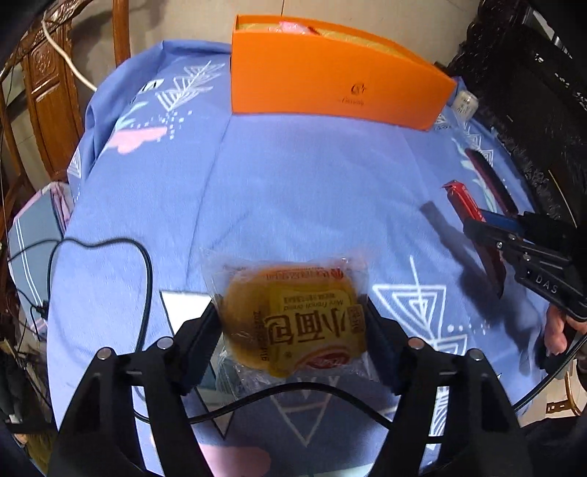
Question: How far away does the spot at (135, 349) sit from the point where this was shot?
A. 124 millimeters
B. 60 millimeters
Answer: A.

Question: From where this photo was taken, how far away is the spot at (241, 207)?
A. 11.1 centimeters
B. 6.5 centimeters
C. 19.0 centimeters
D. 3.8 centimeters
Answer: C.

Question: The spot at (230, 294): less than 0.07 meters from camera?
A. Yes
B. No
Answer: B.

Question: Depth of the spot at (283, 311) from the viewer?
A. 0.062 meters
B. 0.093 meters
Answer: B.

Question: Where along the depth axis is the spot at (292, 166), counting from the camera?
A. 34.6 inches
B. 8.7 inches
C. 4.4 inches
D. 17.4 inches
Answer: B.

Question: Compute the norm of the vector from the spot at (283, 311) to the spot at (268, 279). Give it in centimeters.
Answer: 1.7 centimeters

